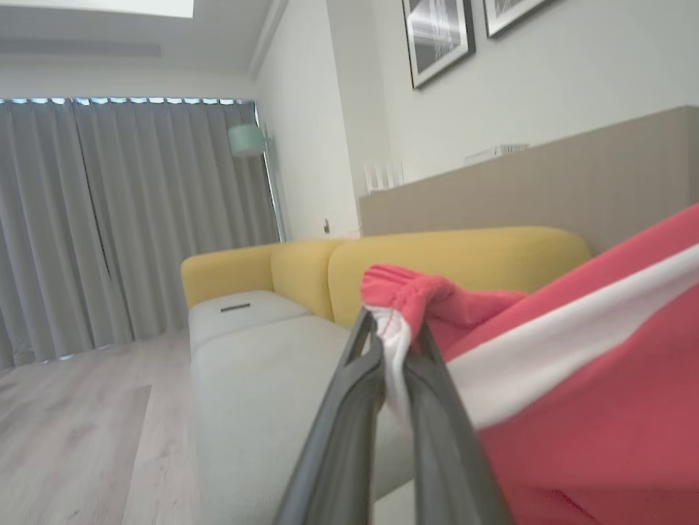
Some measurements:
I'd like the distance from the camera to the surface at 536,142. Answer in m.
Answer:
1.201 m, roughly.
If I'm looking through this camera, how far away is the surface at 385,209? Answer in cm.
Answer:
I'd estimate 172.9 cm.
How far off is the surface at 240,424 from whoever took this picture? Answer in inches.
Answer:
I'd say 29.9 in.
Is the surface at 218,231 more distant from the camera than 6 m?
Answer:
No.
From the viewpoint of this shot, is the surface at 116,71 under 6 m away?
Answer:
Yes.
